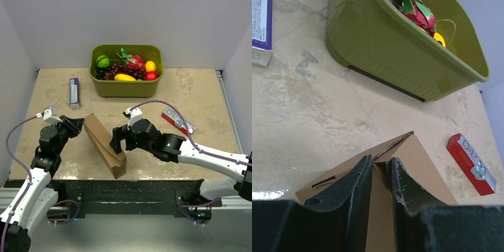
How far is pixel x=331, y=129 to the green tub seen at x=399, y=47?
Approximately 185 mm
Out of pixel x=266, y=176 and the dark housing seen at x=336, y=215, which one is the farther away?
Pixel x=266, y=176
Compute the depth of the green tub seen at x=399, y=47 in camera coordinates.
Approximately 358 mm
depth of pixel x=256, y=118
Approximately 285 mm
Please estimate how far the dark housing seen at x=336, y=215 lies from pixel x=256, y=118.
Approximately 283 mm
Please report the distance between the lens and pixel x=479, y=145.
Approximately 683 mm
Which is farther out, pixel x=331, y=129 or pixel x=256, y=59?
Pixel x=331, y=129
